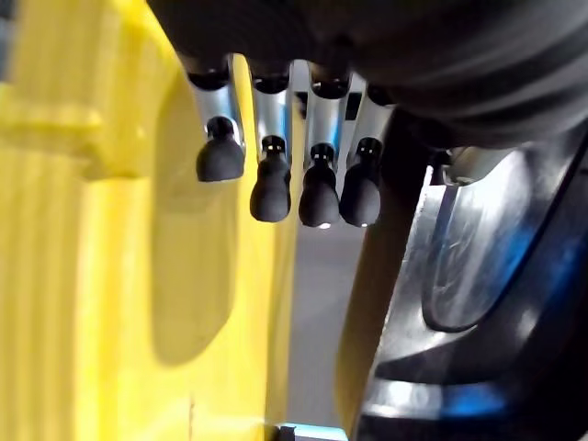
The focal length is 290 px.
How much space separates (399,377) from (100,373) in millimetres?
233

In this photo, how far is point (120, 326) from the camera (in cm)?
13.4

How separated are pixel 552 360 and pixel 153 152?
0.359 m

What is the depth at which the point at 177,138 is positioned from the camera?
0.165m

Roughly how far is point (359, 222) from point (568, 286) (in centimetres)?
25.0

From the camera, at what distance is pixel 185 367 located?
7.48 inches

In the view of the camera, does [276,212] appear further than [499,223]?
No

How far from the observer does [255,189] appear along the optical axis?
0.114 metres

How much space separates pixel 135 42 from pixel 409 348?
0.286 metres

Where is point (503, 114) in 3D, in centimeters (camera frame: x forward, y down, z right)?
(6.7, -2.8, 4.7)

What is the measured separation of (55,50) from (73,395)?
0.131 meters

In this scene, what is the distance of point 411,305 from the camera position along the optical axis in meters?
0.254

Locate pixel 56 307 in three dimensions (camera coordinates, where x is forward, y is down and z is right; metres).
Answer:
(0.108, 0.026, -0.091)

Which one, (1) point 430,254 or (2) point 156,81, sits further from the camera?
(1) point 430,254

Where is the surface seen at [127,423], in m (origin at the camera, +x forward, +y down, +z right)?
(0.139, 0.089, -0.083)

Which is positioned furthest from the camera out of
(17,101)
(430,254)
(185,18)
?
(430,254)

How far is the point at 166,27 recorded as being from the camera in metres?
0.071

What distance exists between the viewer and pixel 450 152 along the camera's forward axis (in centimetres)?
10.2

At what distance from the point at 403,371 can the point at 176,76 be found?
0.283 metres

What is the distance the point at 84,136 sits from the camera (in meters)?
0.113

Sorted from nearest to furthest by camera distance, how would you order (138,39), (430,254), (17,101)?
1. (17,101)
2. (138,39)
3. (430,254)

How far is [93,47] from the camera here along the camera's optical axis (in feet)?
0.370

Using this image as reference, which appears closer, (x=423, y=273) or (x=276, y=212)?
(x=276, y=212)
